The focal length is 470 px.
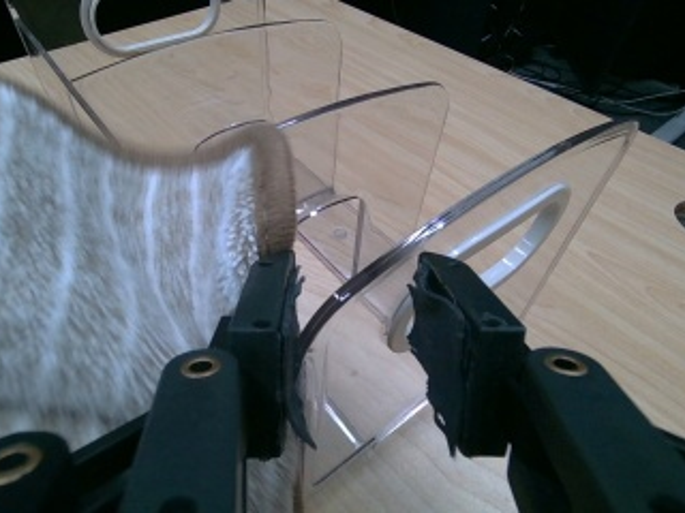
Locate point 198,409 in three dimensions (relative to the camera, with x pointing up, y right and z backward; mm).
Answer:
(-19, -18, -58)

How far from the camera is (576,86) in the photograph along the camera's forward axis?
1.800m

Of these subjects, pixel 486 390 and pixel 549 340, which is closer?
pixel 486 390

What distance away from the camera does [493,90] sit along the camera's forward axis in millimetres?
463

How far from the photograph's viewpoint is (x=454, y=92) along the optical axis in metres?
0.454

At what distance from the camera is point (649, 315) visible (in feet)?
0.942

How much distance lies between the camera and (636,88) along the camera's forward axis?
181.0 centimetres

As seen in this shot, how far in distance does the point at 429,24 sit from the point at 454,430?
5.687 ft

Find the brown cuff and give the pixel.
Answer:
(272,193)

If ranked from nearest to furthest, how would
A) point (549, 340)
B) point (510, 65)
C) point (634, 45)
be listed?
1. point (549, 340)
2. point (634, 45)
3. point (510, 65)

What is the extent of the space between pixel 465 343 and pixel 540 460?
0.019 m

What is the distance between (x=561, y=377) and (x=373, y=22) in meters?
0.573

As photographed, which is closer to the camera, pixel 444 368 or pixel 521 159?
pixel 444 368

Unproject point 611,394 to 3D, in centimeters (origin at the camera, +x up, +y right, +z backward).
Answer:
(-1.8, 3.5, -6.3)

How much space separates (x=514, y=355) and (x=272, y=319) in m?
0.038

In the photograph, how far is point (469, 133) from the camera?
40.7 centimetres

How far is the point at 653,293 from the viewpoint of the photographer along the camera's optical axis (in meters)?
0.299

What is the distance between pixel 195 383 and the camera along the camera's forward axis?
63mm
